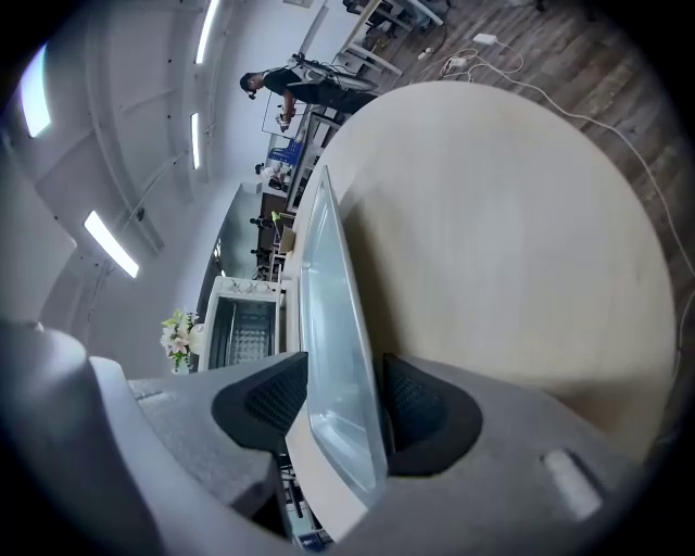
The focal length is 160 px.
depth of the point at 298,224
That's 58 cm.
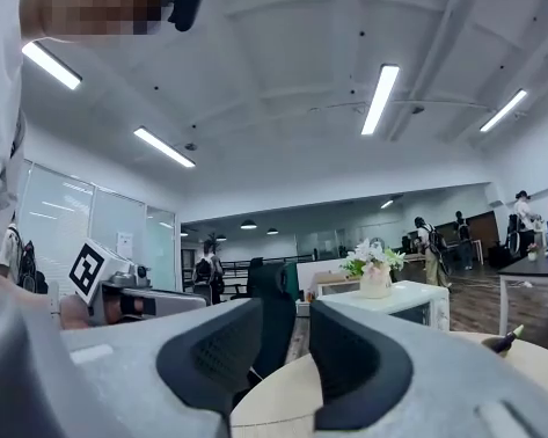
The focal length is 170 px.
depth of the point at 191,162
That's 284 cm.
